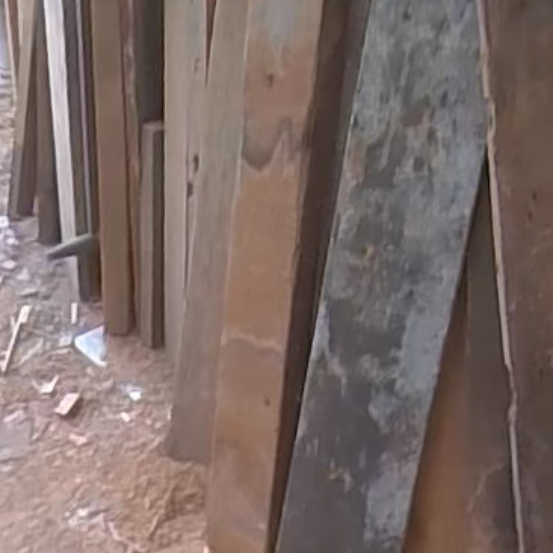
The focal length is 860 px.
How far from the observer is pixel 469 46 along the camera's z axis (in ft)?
3.533

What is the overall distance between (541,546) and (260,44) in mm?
844

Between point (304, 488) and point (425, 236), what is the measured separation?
41.0cm

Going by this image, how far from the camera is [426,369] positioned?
1136 mm

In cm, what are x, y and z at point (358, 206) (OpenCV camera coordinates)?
(11.1, -9.4, 114.8)

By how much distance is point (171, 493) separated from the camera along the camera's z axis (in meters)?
1.585

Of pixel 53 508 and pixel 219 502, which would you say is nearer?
pixel 219 502

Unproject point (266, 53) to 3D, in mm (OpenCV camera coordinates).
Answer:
(-14, -336, 1309)

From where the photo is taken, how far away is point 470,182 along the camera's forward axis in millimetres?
1072

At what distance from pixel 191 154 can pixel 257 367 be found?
1.560 feet

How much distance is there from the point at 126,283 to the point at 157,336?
0.138 m

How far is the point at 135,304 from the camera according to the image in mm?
1969

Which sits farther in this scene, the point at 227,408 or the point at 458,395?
the point at 227,408

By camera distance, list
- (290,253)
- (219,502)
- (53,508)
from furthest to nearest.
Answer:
(53,508)
(219,502)
(290,253)

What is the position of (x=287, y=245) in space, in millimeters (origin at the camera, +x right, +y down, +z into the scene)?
(18, -46, 1289)

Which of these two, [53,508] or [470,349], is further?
[53,508]

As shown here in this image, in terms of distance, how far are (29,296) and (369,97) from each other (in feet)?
4.198

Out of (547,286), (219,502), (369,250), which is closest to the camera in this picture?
(547,286)

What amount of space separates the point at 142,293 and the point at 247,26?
0.754 m

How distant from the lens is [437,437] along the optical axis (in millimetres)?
1200

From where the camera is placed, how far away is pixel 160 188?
5.784 ft

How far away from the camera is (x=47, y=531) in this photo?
1572 mm

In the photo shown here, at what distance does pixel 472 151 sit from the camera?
1.072 metres
